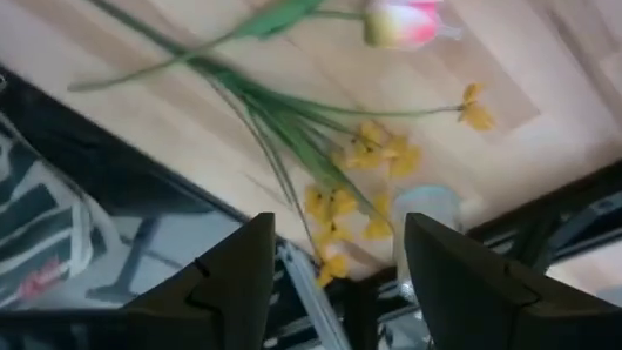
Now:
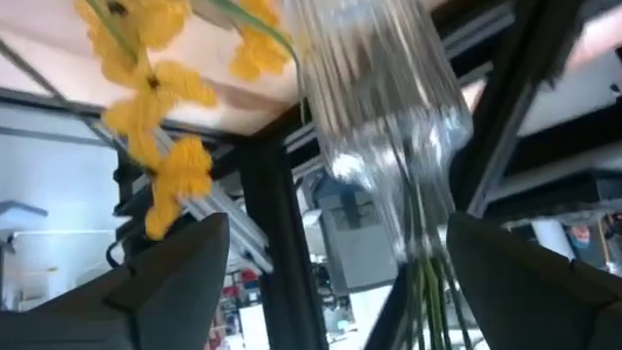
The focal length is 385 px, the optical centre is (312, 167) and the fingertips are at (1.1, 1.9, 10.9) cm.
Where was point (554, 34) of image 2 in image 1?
[534, 249]
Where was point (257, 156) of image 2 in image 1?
[358, 298]
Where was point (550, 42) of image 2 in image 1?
[534, 252]
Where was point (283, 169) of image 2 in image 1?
[373, 313]
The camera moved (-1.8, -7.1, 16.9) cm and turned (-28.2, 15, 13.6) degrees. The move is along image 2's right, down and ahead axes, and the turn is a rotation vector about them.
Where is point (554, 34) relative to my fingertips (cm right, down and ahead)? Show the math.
In image 1: (534, 249)
Lens distortion: small
Without the rotation = (534, 249) rotated by (28.2, -15, -13.6) degrees = (411, 17)
Parallax in x = 411 - 554 = -143 px
Pixels from centre = 411 - 312 = 99 px
Depth = (focal length * move right - pixels from centre * move ahead) / parallax = (385 * (-1.8) - 99 * 16.9) / (-143) = (-693 - 1673.1) / (-143) = -2366.1 / (-143) = 16.5 cm
Right of the camera ~ 10.5 cm
Down from the camera ~ -5.8 cm
From the fingertips = (right, down, depth) - fingertips = (10.5, -5.8, 16.5) - (1.1, 1.9, 10.9) = (9.4, -7.7, 5.6) cm
Would the fingertips close on that exact spot? no
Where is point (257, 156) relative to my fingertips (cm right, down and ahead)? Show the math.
In image 1: (358, 298)
Lens distortion: small
Without the rotation = (358, 298) rotated by (28.2, -15, -13.6) degrees = (262, 102)
Parallax in y = 102 - 156 = -54 px
Pixels from centre = 102 - 167 = -65 px
Depth = (focal length * move down - pixels from centre * move ahead) / parallax = (385 * (-7.1) - (-65) * 16.9) / (-54) = (-2733.5 - (-1098.5)) / (-54) = -1635 / (-54) = 30.3 cm
Right of the camera = (x - centre x) * depth / focal length = (257 - 312) * 30.3 / 385 = -4.3 cm
Down from the camera = (y - centre y) * depth / focal length = (156 - 167) * 30.3 / 385 = -0.9 cm
From the fingertips = (right, down, depth) - fingertips = (-4.3, -0.9, 30.3) - (1.1, 1.9, 10.9) = (-5.4, -2.8, 19.4) cm
Would the fingertips close on that exact spot? no
